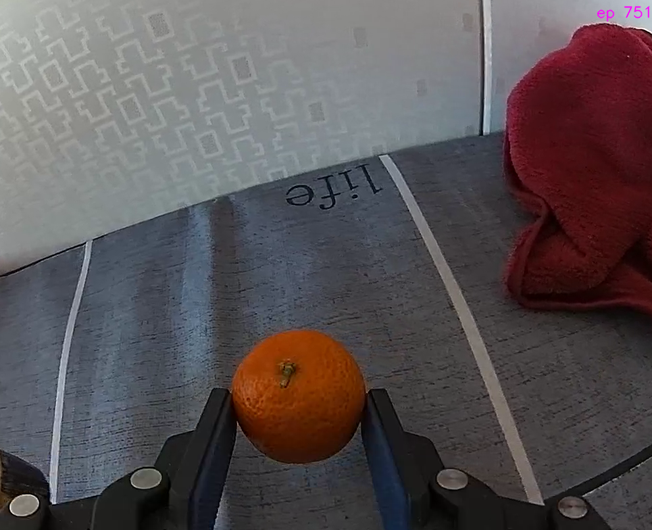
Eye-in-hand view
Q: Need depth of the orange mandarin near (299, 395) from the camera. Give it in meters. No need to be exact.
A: 0.10 m
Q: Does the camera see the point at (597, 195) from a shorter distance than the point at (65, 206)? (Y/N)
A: Y
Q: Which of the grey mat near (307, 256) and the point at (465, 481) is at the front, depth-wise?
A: The point at (465, 481)
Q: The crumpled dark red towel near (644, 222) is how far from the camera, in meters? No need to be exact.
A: 0.15 m
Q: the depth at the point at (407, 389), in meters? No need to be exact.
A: 0.15 m
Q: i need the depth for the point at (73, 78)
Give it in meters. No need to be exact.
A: 0.17 m
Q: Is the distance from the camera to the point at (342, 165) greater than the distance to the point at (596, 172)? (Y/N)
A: Y
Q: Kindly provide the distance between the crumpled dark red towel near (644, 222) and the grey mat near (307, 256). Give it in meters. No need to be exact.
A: 0.17 m
